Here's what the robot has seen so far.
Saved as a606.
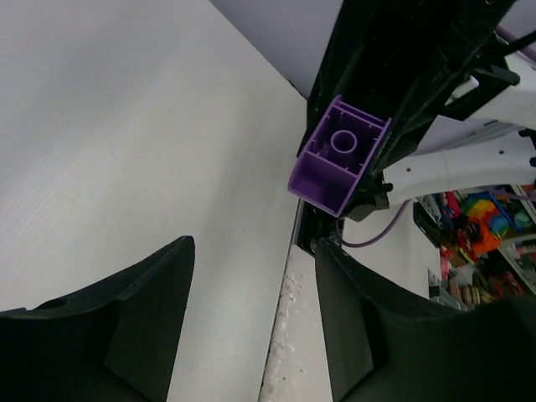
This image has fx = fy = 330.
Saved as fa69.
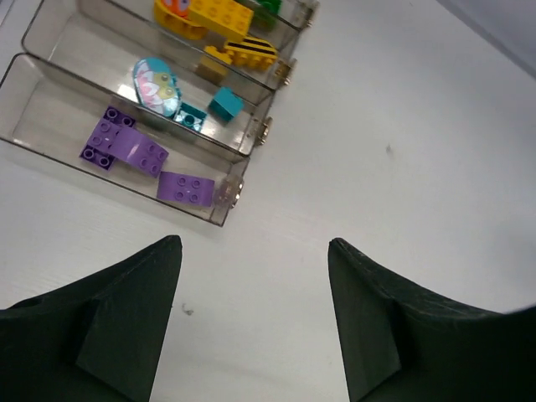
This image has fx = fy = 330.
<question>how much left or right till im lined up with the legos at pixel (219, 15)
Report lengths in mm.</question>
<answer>left: 44</answer>
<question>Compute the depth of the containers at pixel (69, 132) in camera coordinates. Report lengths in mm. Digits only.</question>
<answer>344</answer>
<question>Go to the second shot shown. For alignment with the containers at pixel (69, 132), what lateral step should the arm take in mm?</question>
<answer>left: 203</answer>
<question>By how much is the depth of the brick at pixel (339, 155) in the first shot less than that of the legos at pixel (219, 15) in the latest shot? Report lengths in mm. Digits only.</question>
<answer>176</answer>
